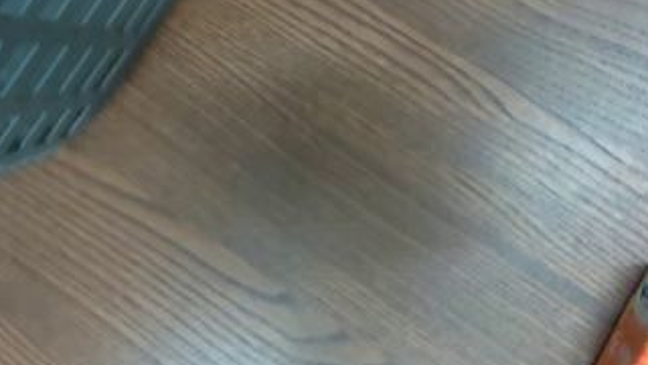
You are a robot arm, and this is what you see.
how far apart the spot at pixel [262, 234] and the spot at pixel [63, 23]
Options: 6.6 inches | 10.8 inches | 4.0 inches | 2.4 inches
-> 6.6 inches
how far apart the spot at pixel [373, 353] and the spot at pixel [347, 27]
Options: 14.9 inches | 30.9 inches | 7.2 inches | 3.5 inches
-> 7.2 inches
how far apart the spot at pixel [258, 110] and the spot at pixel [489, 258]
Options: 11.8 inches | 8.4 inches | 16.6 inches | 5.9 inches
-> 5.9 inches
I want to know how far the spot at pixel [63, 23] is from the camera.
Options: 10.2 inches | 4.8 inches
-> 10.2 inches
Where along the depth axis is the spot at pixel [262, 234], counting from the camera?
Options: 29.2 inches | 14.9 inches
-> 14.9 inches
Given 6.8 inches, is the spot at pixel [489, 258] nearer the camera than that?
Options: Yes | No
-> No
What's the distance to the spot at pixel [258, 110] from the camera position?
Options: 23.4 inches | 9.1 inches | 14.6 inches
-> 14.6 inches
